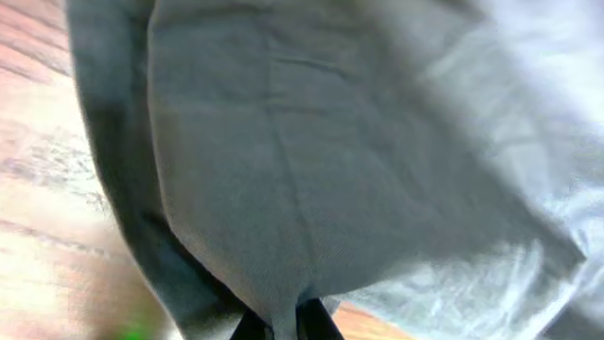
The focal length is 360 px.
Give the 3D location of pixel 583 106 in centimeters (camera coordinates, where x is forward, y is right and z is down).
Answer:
(19.8, 14.8, -3.3)

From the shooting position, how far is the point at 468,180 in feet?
0.662

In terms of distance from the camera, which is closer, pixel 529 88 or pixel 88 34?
pixel 88 34

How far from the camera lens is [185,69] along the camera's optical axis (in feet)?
0.478

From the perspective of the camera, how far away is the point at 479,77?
0.178 meters

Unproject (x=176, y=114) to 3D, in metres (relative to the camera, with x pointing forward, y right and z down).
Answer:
(0.147, -0.052, -0.023)

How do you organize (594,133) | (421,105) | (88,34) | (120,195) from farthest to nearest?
1. (594,133)
2. (421,105)
3. (120,195)
4. (88,34)

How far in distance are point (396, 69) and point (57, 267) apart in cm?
19.2

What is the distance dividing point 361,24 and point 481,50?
0.061 m

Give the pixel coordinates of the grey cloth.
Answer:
[294, 180]

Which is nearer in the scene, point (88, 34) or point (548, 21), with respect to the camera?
point (88, 34)

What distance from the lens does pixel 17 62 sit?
133mm

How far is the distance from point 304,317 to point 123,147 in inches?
4.55

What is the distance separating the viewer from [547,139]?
0.203m

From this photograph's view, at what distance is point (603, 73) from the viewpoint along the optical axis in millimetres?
189

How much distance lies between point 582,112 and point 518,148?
0.037 meters

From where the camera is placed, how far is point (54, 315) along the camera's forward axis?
7.43 inches

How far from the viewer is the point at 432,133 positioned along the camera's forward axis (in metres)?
0.186
